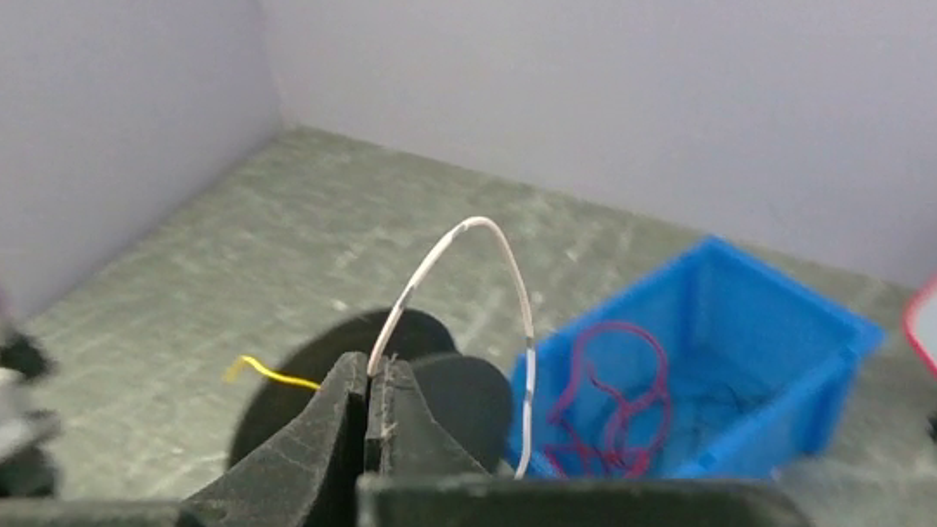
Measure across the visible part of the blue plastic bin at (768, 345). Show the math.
Physical size ≈ 22.0 cm
Edges: (537, 356), (863, 360)
Size in pixels = √((863 − 537)² + (360 − 356)²) = 326 px
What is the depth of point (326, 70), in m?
1.01
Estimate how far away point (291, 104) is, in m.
1.11
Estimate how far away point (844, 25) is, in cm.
59.9
